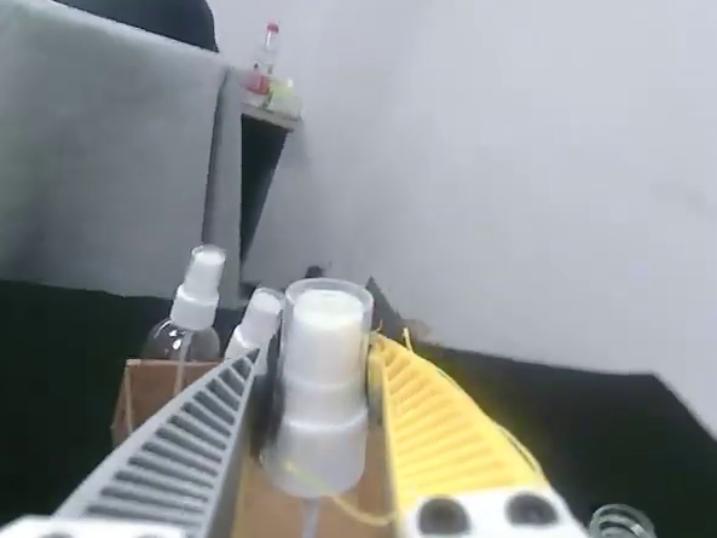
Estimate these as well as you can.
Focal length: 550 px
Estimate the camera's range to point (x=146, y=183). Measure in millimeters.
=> It's about 648 mm away.
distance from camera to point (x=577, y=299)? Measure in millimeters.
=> I'd say 1037 mm.
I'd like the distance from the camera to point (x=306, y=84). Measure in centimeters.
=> Roughly 188.0 cm.
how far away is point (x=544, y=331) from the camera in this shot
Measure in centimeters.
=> 109.1 cm, roughly.
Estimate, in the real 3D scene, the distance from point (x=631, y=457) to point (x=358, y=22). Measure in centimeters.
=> Estimated: 147.7 cm.
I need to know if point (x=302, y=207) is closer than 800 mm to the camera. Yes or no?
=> No.
